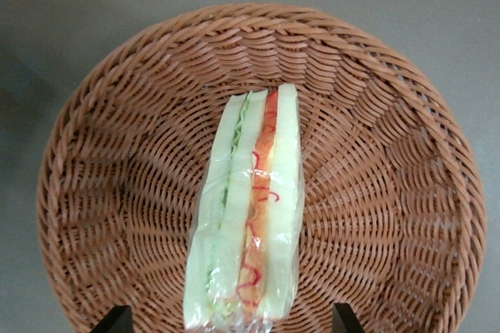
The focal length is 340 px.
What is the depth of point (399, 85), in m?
0.19
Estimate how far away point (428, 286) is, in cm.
23.5
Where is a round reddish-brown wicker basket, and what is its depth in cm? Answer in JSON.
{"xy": [401, 201], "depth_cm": 25.2}
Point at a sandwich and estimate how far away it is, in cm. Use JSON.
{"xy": [248, 216], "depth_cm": 17.1}
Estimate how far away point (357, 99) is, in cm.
22.7
